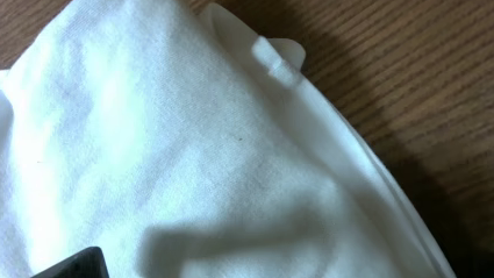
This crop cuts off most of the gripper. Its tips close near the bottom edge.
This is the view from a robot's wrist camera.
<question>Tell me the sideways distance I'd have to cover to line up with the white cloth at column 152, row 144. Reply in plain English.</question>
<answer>About 1.6 inches to the left.</answer>
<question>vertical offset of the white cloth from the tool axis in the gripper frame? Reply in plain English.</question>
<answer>Just 0.9 inches up.</answer>
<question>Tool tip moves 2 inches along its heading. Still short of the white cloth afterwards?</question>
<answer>no</answer>
